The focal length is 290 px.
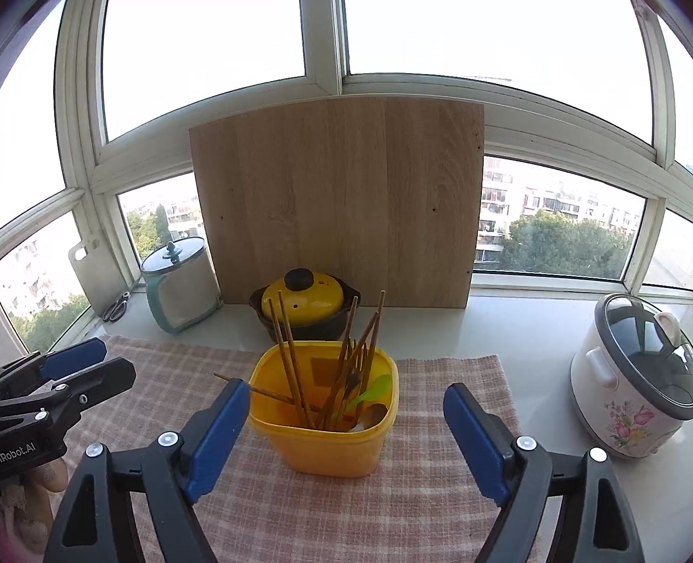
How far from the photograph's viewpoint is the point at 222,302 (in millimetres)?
634

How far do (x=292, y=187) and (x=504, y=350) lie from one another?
48.9 centimetres

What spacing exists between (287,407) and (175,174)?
0.591m

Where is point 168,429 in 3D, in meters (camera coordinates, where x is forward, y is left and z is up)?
(0.342, 0.284, -0.229)

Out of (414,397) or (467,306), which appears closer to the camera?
(414,397)

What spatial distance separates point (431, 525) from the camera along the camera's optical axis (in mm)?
224

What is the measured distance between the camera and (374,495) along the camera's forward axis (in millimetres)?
268

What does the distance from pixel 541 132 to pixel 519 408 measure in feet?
1.627

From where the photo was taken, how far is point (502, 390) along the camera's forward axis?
0.373 m

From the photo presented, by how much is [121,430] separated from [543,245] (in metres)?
0.978

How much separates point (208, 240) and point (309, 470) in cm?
49.4

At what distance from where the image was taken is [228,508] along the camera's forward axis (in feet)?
0.810

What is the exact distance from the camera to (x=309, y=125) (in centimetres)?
44.0

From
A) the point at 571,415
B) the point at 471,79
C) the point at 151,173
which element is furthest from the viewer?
the point at 151,173

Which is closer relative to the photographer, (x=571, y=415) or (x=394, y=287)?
(x=571, y=415)

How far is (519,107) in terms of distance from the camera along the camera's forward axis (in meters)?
0.414

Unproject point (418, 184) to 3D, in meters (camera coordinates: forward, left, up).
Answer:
(0.471, -0.126, 0.171)

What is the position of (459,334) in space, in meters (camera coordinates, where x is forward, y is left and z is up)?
(0.507, -0.216, -0.097)

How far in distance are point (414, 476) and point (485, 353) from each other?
26.1 centimetres

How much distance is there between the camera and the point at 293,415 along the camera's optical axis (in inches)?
13.51

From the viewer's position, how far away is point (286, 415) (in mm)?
327

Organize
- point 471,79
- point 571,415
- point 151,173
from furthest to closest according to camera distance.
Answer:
point 151,173 → point 471,79 → point 571,415

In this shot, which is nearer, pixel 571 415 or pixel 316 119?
pixel 571 415
